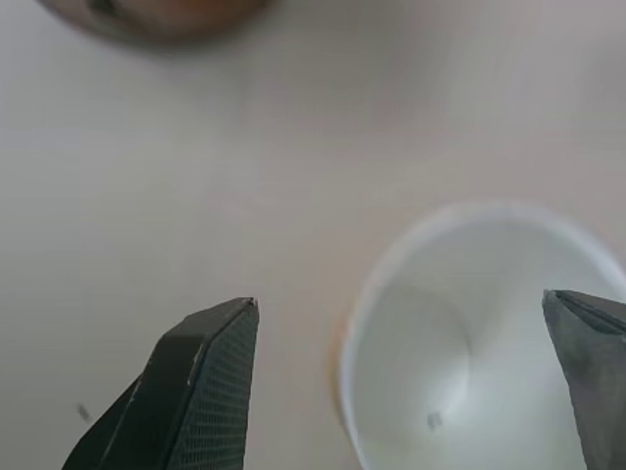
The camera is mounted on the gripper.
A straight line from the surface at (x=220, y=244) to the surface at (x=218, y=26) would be 78 millimetres long.
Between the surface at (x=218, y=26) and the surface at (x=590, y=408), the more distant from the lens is the surface at (x=218, y=26).
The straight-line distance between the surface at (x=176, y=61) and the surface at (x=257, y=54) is 29 millimetres.
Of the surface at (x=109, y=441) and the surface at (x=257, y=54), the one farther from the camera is the surface at (x=257, y=54).
